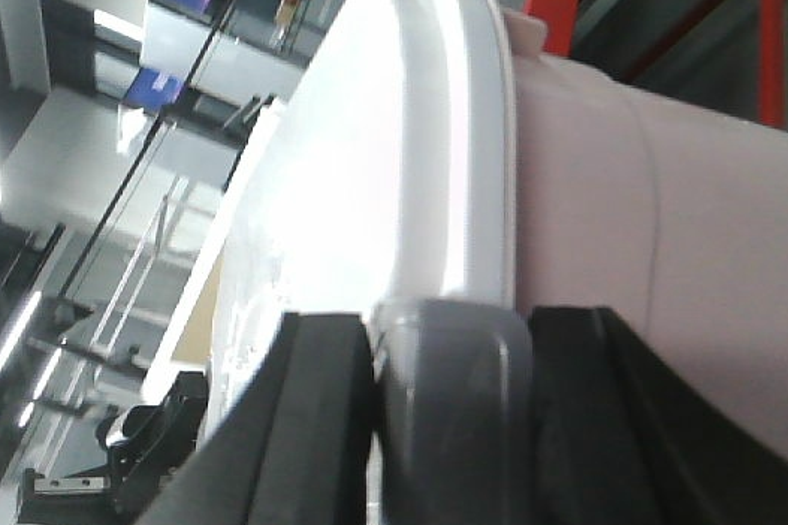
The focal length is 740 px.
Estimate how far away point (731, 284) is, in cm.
15.5
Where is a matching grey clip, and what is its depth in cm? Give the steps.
Position in the image: (453, 391)
Edges: (377, 425), (529, 422)
Span in pixels = √((529 - 377)² + (425 - 422)²) = 152 px
Real span ≈ 2.1 cm
Depth = focal length × real span / span in pixels = 740 × 2.1 / 152 = 10.2 cm
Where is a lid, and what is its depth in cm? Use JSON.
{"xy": [396, 129], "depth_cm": 14.0}
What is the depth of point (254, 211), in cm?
26.0
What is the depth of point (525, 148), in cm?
14.2
